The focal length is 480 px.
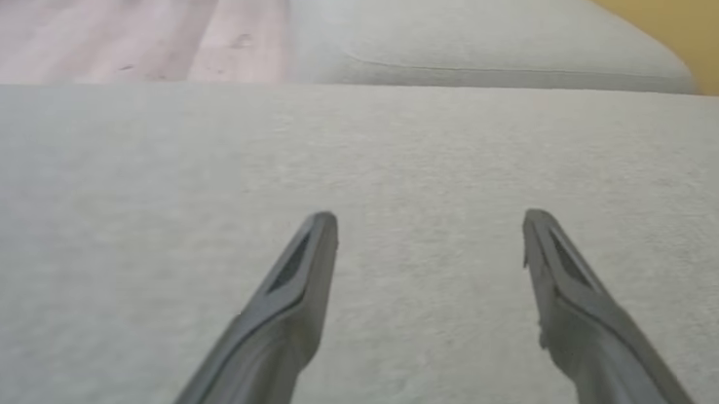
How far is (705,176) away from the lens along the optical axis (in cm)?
28.2

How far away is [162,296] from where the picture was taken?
0.195 m

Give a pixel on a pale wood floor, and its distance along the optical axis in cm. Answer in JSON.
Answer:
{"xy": [29, 1], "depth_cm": 163.4}

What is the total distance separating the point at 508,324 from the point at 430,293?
1.34 inches

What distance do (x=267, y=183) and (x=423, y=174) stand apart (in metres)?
0.084

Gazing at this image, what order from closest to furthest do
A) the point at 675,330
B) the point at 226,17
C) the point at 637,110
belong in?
the point at 675,330 → the point at 637,110 → the point at 226,17

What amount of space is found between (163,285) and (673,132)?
0.360 m

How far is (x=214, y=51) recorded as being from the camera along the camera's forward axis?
4.575 feet

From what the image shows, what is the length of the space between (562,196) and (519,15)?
0.487 metres

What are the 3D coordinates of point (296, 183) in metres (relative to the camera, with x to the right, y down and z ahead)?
(-0.032, -0.010, 0.255)

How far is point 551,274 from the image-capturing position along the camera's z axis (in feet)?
0.271

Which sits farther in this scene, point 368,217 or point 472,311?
point 368,217

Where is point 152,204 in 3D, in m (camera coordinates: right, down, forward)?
(-0.096, 0.001, 0.239)

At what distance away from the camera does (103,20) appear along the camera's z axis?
5.043 feet

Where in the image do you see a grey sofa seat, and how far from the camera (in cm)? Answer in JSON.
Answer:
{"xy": [428, 1], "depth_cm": 65.6}

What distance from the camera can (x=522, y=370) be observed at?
17.2cm

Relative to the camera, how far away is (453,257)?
0.703 ft

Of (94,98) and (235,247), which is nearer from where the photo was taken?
(235,247)

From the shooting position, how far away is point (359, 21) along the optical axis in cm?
61.3
